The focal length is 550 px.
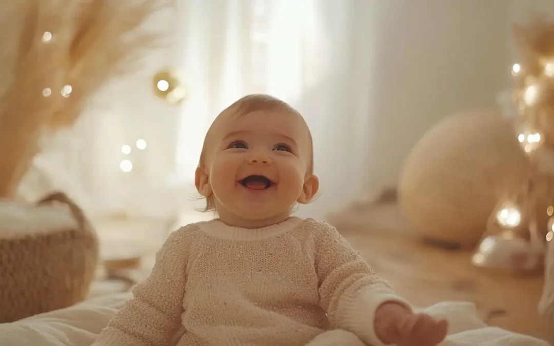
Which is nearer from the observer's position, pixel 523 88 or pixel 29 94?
pixel 29 94

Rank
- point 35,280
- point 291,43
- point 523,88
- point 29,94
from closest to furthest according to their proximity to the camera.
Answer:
point 35,280, point 29,94, point 523,88, point 291,43

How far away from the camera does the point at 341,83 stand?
2.26 m

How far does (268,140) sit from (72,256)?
0.52 metres

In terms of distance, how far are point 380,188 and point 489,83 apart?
2.26 ft

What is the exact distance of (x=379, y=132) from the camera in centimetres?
253

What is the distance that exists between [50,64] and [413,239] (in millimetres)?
1365

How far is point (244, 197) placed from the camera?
28.0 inches

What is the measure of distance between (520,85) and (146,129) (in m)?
1.29

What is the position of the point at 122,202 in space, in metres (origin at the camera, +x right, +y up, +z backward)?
(-0.58, -0.11, -2.03)

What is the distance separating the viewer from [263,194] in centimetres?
72

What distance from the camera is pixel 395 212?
227 cm

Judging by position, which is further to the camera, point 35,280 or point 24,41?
point 24,41

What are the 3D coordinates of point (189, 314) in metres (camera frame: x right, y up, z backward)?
(-0.11, -0.18, -0.70)

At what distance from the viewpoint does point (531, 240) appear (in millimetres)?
1676

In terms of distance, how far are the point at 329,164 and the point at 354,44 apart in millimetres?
515

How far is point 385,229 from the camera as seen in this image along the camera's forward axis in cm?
210

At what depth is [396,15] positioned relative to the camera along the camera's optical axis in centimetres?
246

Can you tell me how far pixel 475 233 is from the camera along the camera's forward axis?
185 centimetres

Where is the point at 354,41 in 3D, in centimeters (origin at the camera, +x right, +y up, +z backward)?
(32, 55, -229)

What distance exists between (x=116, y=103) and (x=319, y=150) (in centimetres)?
82

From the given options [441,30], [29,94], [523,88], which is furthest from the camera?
[441,30]

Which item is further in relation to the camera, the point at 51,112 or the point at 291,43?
the point at 291,43
